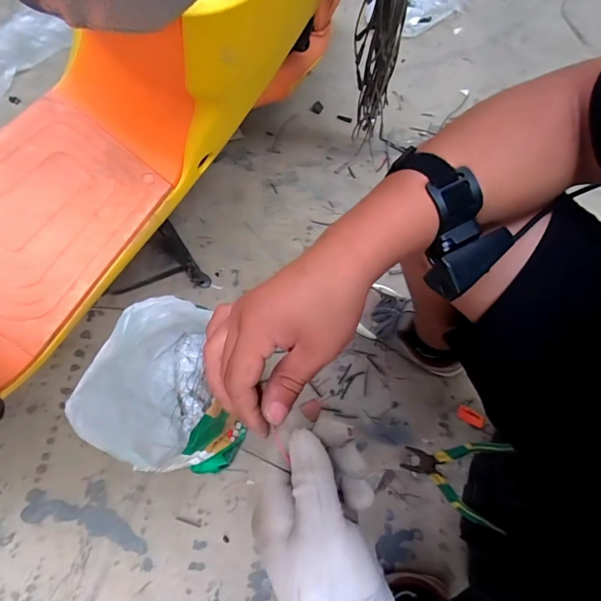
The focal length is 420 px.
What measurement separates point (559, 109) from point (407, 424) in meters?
0.601

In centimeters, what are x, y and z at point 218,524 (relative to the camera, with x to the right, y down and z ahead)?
(-14.1, 38.5, 71.6)

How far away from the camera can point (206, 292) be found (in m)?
0.880

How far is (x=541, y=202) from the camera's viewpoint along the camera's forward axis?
33.4 cm

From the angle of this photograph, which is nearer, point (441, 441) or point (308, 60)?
point (441, 441)

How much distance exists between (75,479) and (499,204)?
800mm

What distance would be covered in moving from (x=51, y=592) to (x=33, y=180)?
0.659 m

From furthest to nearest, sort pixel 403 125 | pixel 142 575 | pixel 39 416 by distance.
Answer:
pixel 403 125 > pixel 39 416 > pixel 142 575

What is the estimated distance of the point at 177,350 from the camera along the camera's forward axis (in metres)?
0.794

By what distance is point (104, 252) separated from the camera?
64.5cm

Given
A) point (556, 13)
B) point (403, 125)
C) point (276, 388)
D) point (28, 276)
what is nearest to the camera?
point (276, 388)

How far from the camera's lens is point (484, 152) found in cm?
29.9

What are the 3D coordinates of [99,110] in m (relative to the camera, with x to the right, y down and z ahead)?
(-0.298, -0.282, 0.620)

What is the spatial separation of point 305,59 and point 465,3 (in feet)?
2.274

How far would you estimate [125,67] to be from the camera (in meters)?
0.565

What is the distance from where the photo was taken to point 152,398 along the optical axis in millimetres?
735

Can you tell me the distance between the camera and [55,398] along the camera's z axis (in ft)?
2.600

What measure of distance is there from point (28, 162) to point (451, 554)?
3.007 ft

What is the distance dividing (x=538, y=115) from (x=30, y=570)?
0.940 metres

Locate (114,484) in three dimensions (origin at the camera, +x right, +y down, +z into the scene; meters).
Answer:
(-0.331, 0.327, 0.741)

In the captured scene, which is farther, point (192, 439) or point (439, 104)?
point (439, 104)

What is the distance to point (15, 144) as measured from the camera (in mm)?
627

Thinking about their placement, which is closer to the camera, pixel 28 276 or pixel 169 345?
pixel 28 276
